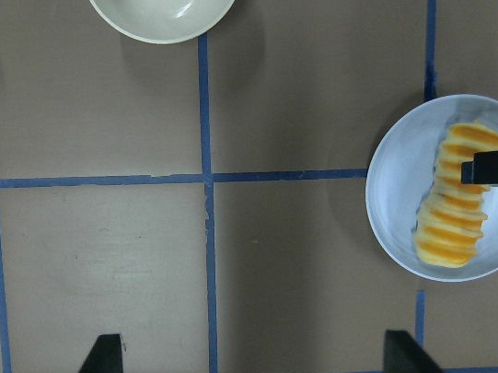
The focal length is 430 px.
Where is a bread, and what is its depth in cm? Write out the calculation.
Location: (450, 217)
Edges: (440, 265), (475, 122)
Size in pixels = √((475 - 440)² + (265 - 122)²) = 147 px
Real size ≈ 15.3 cm
Depth = focal length × real size / size in pixels = 430 × 15.3 / 147 = 44.8 cm
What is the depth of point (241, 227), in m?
0.482
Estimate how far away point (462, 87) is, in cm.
46.8
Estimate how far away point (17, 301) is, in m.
0.490
